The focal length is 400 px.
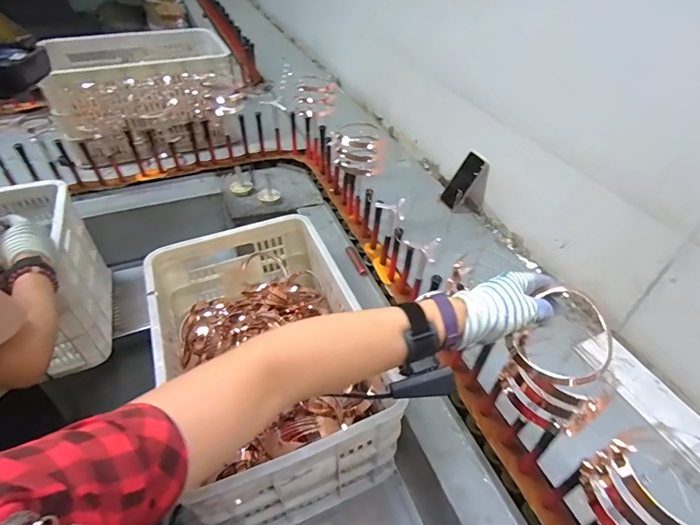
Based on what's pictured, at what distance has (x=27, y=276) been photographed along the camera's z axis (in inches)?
25.71

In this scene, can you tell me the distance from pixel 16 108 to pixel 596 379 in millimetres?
1773

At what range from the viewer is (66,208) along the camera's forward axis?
93.3cm

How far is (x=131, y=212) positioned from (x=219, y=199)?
0.760ft

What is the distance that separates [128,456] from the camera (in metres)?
0.23

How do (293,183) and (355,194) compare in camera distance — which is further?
(293,183)

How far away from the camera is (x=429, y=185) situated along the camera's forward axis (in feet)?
4.15

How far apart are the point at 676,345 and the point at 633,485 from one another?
1.484 ft

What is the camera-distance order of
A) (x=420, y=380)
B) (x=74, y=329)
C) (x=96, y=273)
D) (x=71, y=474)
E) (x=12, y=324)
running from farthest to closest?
(x=96, y=273) > (x=74, y=329) > (x=12, y=324) > (x=420, y=380) > (x=71, y=474)

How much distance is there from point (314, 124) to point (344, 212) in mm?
310

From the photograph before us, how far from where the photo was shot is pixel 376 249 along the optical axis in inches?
38.80

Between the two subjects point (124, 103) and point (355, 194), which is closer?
point (355, 194)

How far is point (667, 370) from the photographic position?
75.5cm

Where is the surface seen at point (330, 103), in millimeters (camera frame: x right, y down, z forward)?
(-54, -454, 1144)

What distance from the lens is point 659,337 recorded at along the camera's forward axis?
758 mm

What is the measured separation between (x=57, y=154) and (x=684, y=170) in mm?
1528

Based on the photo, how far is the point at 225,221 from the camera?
44.25 inches

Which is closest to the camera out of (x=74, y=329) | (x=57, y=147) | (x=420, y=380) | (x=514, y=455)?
(x=420, y=380)

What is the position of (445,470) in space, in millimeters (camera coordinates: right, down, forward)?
(153, 330, 633)

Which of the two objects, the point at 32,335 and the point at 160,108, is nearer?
the point at 32,335

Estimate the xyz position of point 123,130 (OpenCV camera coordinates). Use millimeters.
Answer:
(-667, -390, 1196)

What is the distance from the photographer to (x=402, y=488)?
2.518ft

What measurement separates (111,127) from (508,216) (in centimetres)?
116.1
